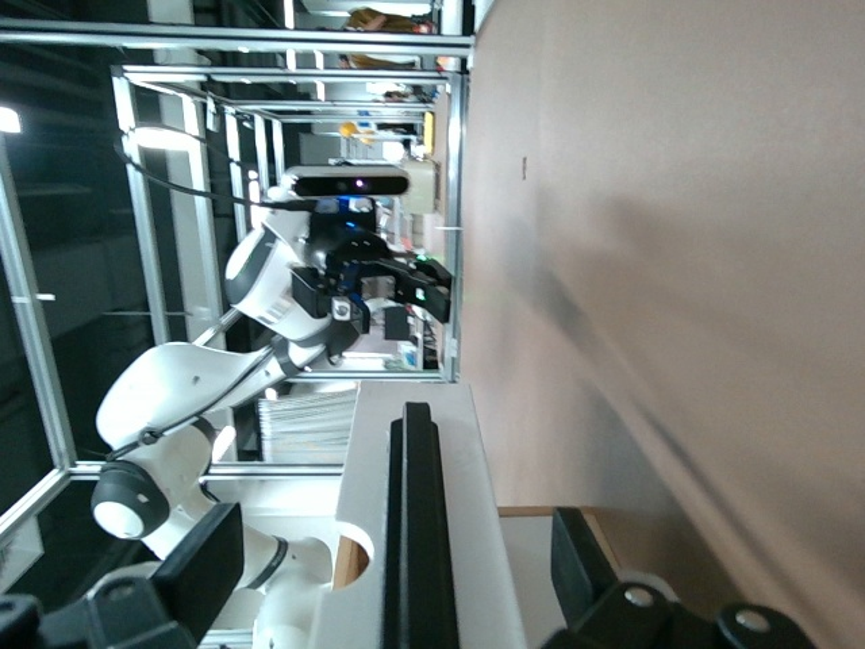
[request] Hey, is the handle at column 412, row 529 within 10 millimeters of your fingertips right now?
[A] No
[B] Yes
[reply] [A] No
